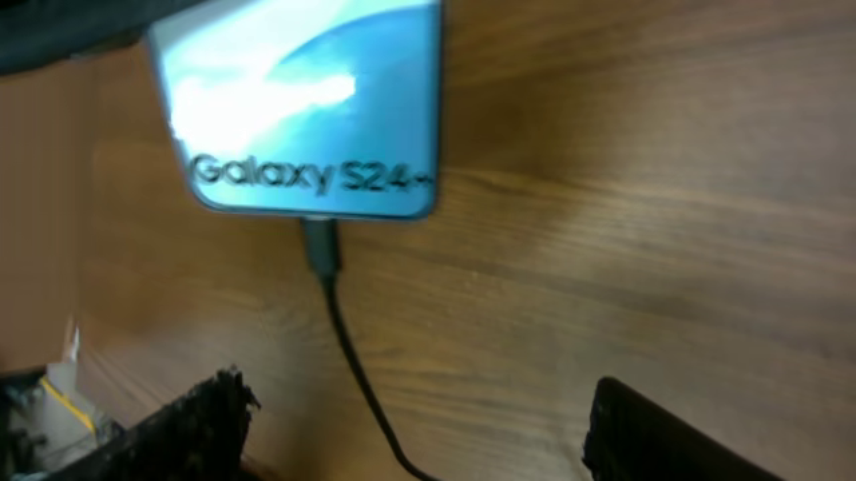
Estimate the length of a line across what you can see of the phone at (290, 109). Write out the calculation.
Physical size ≈ 7.1 cm
Edge pixels: (165, 109), (438, 109)
Apparent size = 438 − 165 = 273 px
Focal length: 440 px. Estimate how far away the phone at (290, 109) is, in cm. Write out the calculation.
Depth = focal length × physical size / apparent size = 440 × 7.1 / 273 = 11.4 cm
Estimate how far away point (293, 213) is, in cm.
12.3
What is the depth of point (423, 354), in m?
0.376
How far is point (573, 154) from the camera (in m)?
0.312
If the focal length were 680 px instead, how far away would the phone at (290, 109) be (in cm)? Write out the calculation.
Depth = focal length × physical size / apparent size = 680 × 7.1 / 273 = 17.7 cm
